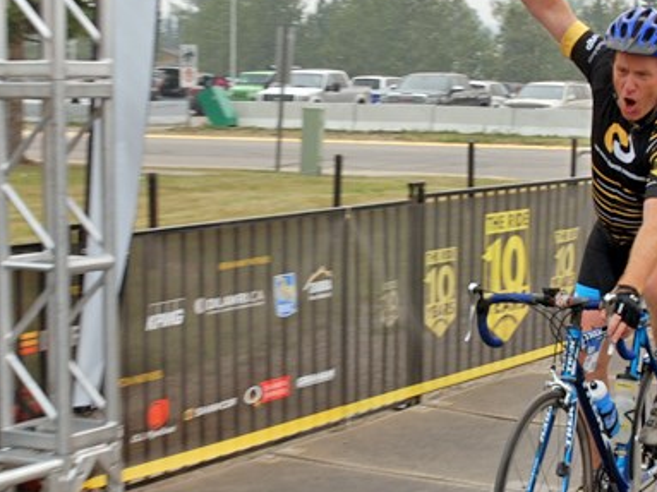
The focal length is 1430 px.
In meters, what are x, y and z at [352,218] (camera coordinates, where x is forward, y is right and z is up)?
(8.54, 0.14, 0.16)

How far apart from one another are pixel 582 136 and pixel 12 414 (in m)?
36.8

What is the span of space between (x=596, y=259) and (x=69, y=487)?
8.10 feet

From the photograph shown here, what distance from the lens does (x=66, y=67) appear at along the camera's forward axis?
6131 mm

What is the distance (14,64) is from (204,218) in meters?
11.7

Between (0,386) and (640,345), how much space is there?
2761mm

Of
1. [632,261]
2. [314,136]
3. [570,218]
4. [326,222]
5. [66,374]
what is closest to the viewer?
[632,261]

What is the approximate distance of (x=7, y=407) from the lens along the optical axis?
6.30 metres

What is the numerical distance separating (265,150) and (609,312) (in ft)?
93.4

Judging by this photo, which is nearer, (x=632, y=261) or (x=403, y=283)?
(x=632, y=261)

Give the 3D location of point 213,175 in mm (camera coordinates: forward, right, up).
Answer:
(24988, -1979, 1213)

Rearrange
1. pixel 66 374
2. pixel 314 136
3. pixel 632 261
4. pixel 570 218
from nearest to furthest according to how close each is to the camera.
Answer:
pixel 632 261, pixel 66 374, pixel 570 218, pixel 314 136

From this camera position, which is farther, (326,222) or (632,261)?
(326,222)

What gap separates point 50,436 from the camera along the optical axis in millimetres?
6269

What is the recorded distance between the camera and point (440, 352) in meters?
9.41

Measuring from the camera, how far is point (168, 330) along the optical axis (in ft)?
23.7

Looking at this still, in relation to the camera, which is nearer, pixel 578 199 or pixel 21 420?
pixel 21 420

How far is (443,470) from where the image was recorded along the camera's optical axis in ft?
24.8

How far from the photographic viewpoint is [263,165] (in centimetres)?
2782

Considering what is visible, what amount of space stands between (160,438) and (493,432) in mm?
2174

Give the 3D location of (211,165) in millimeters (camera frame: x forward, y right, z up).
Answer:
(28051, -2254, 1560)

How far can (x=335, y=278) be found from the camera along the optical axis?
839 cm

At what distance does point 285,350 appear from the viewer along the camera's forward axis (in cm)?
802
